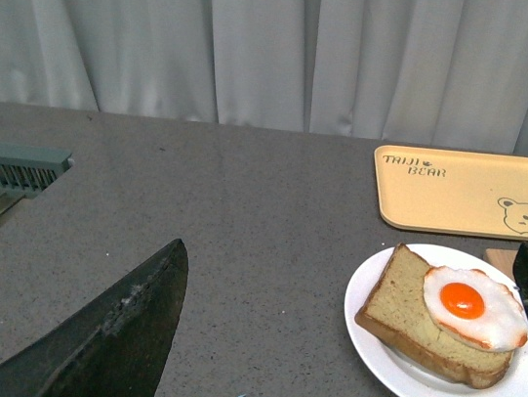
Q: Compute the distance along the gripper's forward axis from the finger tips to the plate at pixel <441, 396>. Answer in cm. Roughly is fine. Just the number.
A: 11
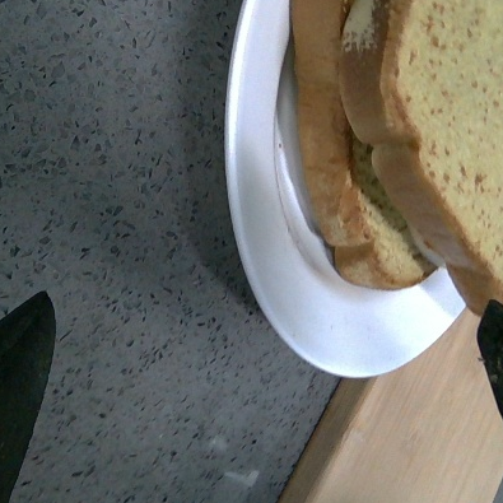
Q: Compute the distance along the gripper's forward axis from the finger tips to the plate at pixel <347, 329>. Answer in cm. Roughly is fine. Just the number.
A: 6
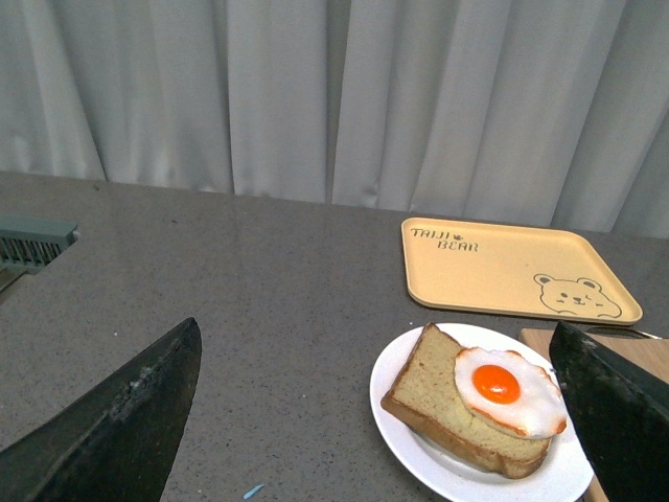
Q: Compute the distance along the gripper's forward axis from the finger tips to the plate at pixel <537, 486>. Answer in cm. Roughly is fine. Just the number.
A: 11
